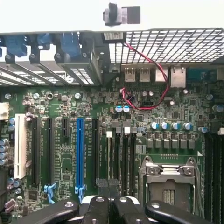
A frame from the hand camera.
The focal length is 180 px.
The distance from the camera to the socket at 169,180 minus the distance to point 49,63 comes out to 3.6 inches.
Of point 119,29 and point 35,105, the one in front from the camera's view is point 119,29.
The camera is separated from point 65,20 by 3.9 inches.
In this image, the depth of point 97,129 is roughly 9.5 inches.
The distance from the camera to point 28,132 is 9.8 inches.
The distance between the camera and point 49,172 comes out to 9.4 inches.
